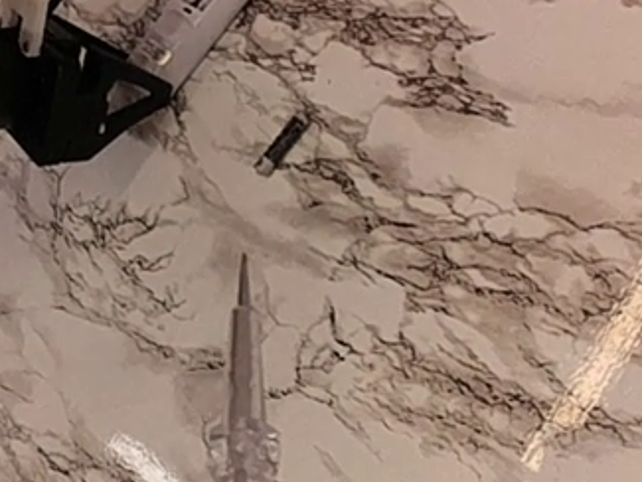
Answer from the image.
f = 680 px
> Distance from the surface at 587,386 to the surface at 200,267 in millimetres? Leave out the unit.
220
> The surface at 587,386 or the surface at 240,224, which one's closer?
surface at 587,386
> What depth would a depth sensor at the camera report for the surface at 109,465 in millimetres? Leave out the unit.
368
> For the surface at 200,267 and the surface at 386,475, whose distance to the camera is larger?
surface at 200,267
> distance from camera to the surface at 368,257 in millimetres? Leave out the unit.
355
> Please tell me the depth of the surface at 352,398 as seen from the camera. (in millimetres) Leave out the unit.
335
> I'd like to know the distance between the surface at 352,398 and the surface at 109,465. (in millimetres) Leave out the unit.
150
